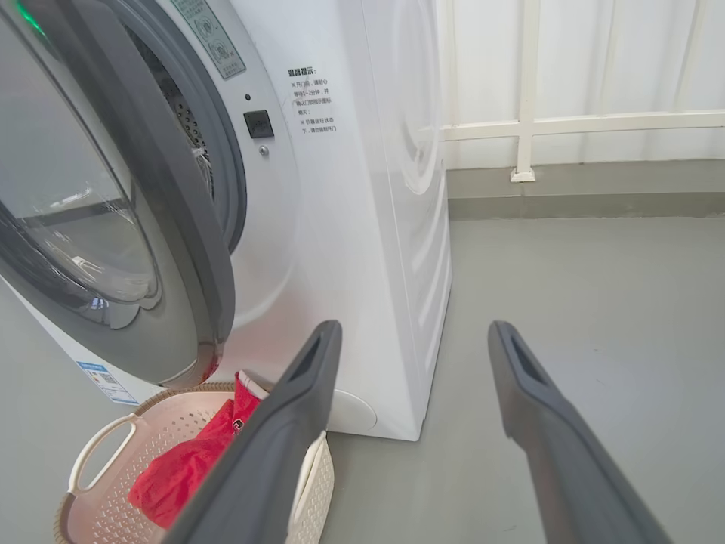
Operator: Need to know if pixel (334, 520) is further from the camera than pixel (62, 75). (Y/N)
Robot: Y
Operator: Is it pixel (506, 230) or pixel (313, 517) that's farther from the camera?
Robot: pixel (506, 230)
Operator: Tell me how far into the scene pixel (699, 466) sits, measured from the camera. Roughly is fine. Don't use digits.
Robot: three hundred sixty-one millimetres
